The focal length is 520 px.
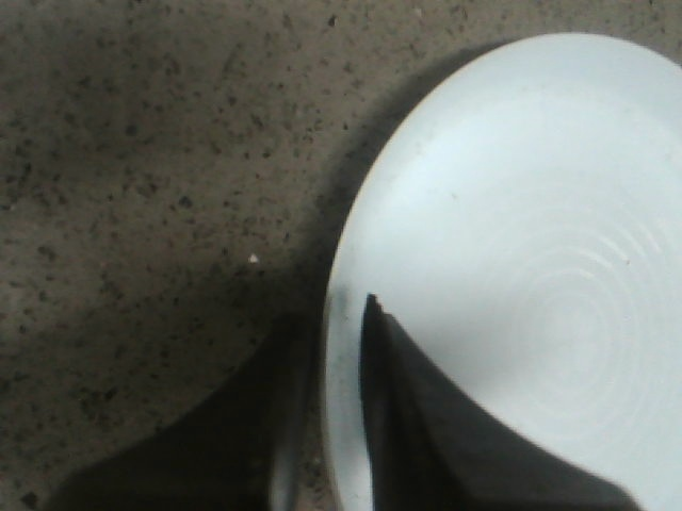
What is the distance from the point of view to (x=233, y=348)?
5.11 inches

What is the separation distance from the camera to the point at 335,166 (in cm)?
14.3

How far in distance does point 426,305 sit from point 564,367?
0.054 meters

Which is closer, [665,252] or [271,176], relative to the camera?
[271,176]

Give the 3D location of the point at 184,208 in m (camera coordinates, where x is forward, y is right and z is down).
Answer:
(0.128, -0.038, -0.006)

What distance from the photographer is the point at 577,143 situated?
0.168 meters

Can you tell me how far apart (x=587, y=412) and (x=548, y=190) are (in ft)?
0.236

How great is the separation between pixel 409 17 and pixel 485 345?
99mm

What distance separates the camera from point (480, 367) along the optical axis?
0.153m

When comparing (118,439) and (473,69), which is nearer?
(118,439)

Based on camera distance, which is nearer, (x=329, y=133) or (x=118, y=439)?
(x=118, y=439)

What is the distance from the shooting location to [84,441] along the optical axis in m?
0.116

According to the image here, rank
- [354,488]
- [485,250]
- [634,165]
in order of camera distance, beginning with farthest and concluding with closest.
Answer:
[634,165] > [485,250] > [354,488]

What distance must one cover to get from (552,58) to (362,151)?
0.061 metres

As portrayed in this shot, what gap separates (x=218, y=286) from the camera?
0.424 ft

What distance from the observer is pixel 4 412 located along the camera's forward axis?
111 millimetres

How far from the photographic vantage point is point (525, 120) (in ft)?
0.516

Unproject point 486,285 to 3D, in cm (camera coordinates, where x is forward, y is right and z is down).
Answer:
(15.6, 4.3, 1.6)

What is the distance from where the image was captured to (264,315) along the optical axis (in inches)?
5.24

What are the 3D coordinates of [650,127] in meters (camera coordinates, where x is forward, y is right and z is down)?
(0.175, 0.102, -0.035)

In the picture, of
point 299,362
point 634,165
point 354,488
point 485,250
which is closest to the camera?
point 299,362
